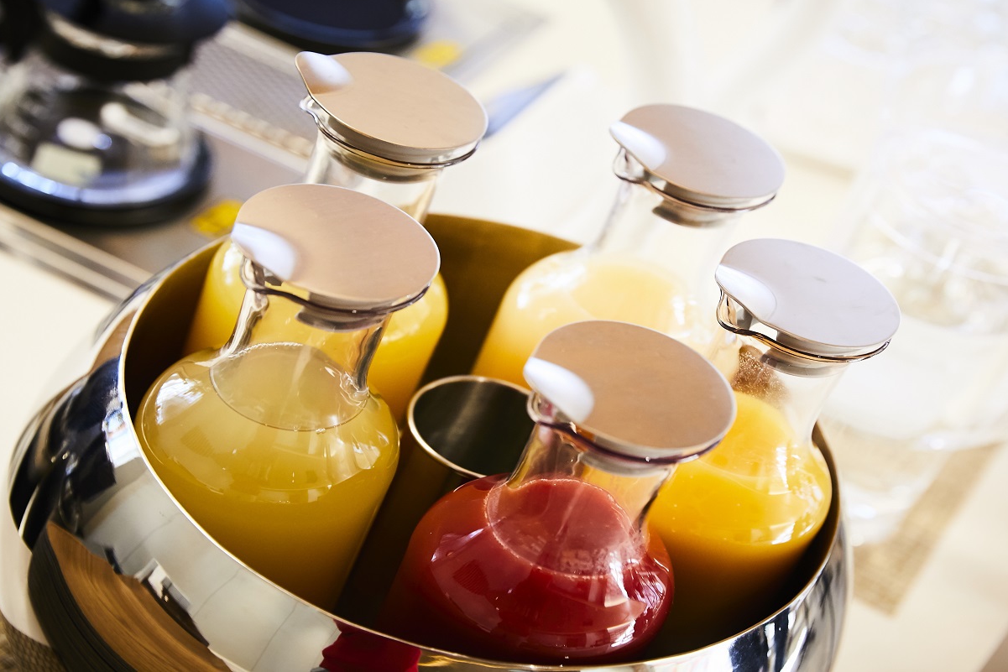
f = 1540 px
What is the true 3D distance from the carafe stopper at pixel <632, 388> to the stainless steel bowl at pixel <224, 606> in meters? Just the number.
0.169
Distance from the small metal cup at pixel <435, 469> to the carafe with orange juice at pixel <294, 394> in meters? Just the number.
0.090
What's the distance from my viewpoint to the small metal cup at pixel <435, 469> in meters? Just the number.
0.665
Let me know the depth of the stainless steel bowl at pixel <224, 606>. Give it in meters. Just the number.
0.563
